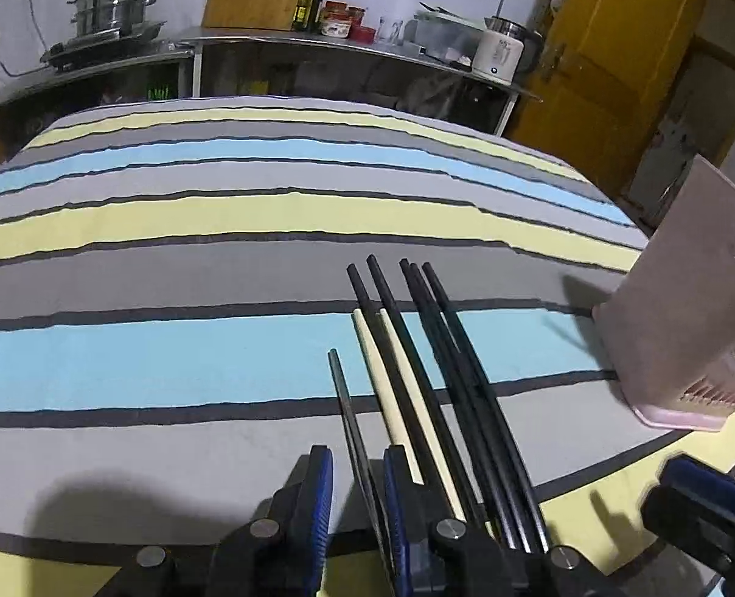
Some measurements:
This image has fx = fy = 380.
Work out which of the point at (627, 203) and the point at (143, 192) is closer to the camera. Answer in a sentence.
The point at (143, 192) is in front.
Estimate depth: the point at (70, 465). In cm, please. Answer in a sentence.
Its depth is about 9.2 centimetres.
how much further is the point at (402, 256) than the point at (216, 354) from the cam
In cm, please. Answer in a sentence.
That's about 7.1 centimetres.
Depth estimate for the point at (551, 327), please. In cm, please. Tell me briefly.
Looks like 20.2 centimetres.
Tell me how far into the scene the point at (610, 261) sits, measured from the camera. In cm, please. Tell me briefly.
Around 30.1 centimetres.
